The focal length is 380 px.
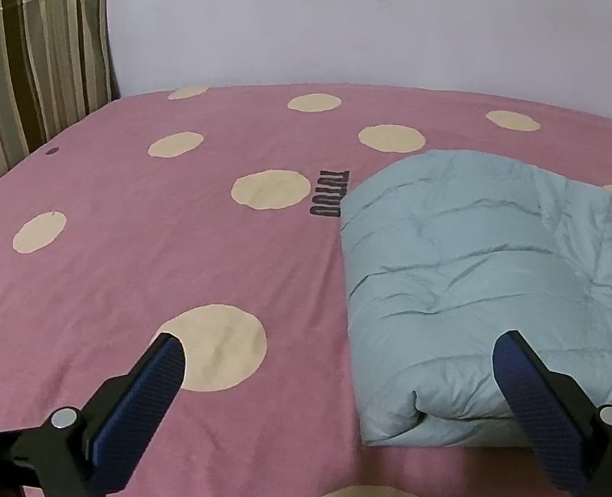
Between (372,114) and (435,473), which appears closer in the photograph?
(435,473)

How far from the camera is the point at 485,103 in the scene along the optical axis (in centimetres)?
70.1

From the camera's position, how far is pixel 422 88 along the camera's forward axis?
30.69 inches

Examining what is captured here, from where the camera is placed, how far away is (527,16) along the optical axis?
620 millimetres

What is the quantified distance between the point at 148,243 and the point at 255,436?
0.281 metres

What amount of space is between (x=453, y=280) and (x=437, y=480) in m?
0.143

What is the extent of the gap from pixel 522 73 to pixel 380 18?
0.352 m

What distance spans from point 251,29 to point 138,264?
695 millimetres

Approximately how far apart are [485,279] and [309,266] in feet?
0.616

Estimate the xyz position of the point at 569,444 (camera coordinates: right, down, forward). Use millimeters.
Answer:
(55, 43, 59)

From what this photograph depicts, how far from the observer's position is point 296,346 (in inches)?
12.28

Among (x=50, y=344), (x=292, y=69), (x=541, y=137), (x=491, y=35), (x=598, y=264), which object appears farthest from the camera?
(x=292, y=69)

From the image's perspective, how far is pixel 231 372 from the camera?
11.55 inches

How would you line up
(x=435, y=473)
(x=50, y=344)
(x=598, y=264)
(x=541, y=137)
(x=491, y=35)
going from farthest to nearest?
(x=491, y=35) > (x=541, y=137) > (x=50, y=344) > (x=598, y=264) > (x=435, y=473)

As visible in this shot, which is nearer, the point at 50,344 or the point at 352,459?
the point at 352,459

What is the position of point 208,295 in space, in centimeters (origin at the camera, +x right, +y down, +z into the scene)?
(-9.5, 4.6, 36.4)

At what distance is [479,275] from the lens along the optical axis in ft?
0.818

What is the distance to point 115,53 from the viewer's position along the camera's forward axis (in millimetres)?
958

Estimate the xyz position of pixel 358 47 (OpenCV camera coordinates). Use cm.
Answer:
(11.3, -46.3, 78.8)

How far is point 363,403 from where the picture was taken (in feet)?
0.753

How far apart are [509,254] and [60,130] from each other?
3.553 feet

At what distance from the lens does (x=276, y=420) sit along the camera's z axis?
25.8 cm
